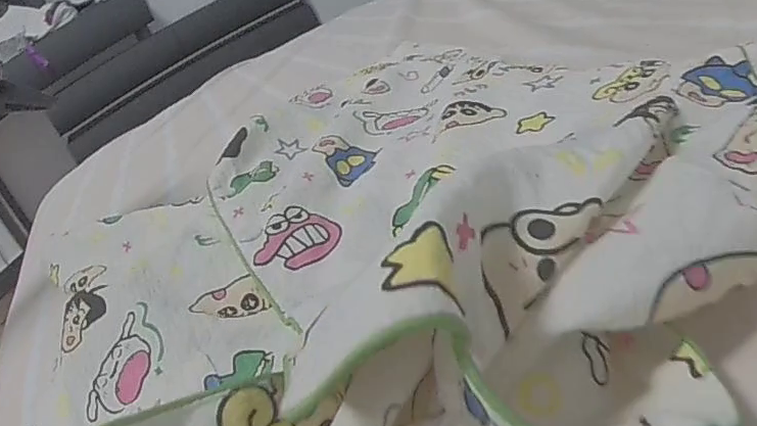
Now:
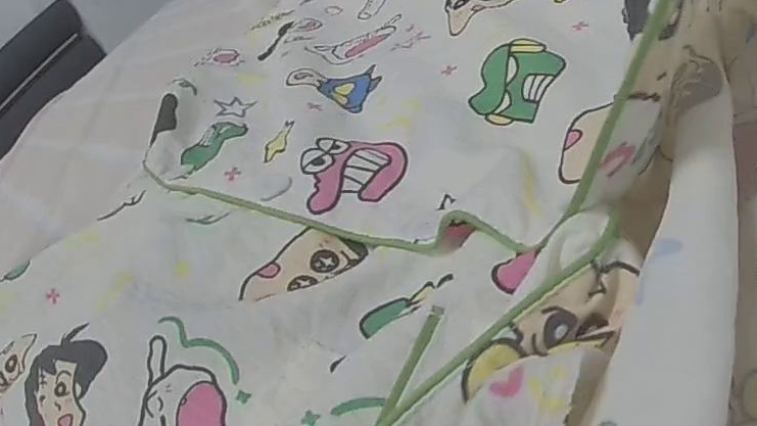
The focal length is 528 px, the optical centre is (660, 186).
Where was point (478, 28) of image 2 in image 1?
[443, 142]
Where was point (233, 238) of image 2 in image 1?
[210, 261]
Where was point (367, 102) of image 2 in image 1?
[357, 180]
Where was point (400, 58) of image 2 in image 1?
[397, 148]
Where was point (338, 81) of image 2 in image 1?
[357, 150]
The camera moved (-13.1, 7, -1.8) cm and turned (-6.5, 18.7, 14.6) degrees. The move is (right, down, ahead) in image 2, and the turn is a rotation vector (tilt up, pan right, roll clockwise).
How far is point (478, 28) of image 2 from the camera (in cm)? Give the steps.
Match in image 1: (443, 142)
Lens distortion: too large to triangulate
Depth by eye ≈ 26.2 cm
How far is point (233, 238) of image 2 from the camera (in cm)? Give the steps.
Match in image 1: (210, 261)
Lens distortion: too large to triangulate
Depth by eye ≈ 17.2 cm
